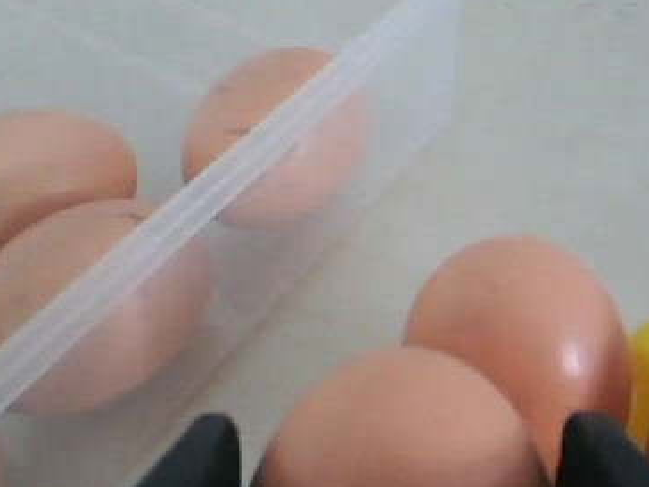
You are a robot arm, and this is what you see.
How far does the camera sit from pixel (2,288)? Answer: 197 millimeters.
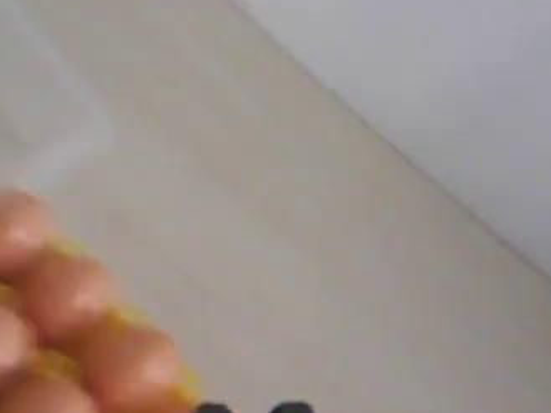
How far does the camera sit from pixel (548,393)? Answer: 628 millimeters.
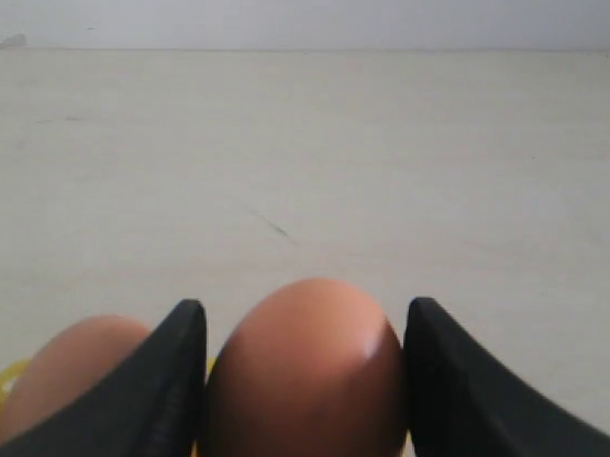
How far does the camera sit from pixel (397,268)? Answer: 245 millimeters.
